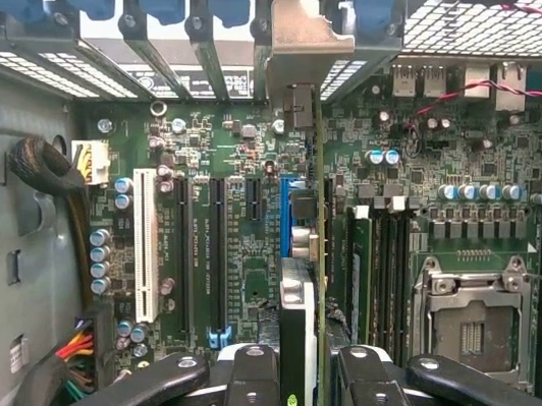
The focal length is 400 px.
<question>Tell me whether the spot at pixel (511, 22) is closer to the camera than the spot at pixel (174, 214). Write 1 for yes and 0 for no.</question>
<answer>1</answer>
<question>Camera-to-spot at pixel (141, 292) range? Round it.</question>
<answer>Approximately 22 centimeters</answer>
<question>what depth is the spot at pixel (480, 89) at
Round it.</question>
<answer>Approximately 21 centimeters</answer>
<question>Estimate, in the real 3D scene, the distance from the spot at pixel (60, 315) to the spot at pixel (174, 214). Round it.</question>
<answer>Approximately 8 centimeters</answer>
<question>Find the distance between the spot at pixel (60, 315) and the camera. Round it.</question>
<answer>Approximately 21 centimeters</answer>
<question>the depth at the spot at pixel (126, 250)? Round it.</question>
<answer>Approximately 23 centimeters</answer>
